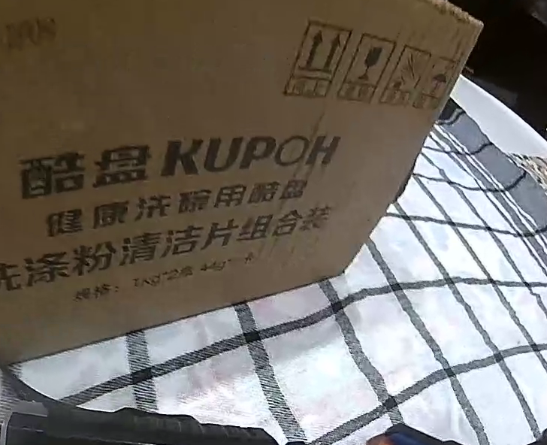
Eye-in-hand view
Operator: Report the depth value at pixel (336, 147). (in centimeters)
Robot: 15.8
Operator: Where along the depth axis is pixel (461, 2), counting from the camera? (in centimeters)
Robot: 283.9
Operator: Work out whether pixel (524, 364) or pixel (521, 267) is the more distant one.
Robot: pixel (521, 267)
